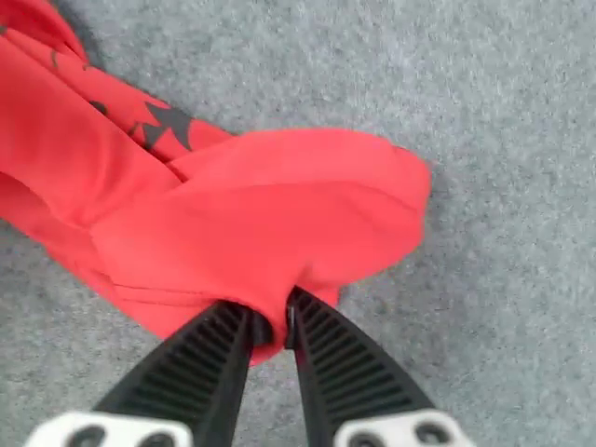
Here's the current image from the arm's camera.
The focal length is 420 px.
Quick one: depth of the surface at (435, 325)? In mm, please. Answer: 308
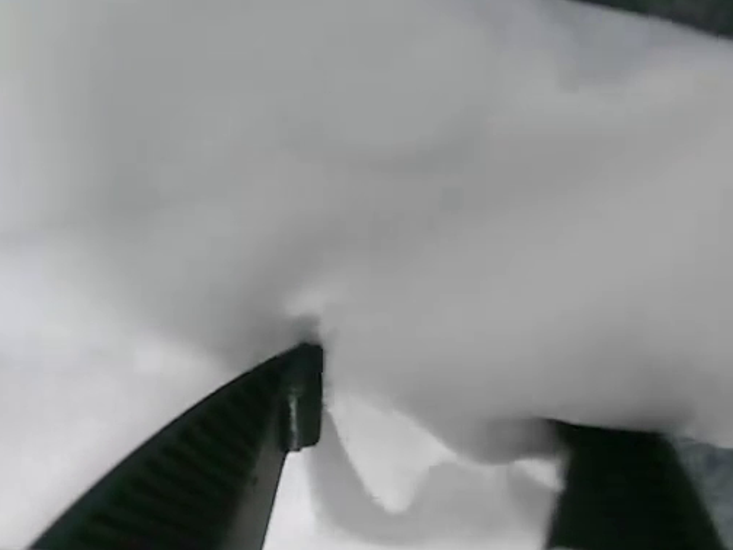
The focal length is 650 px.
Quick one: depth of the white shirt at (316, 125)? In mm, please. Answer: 97
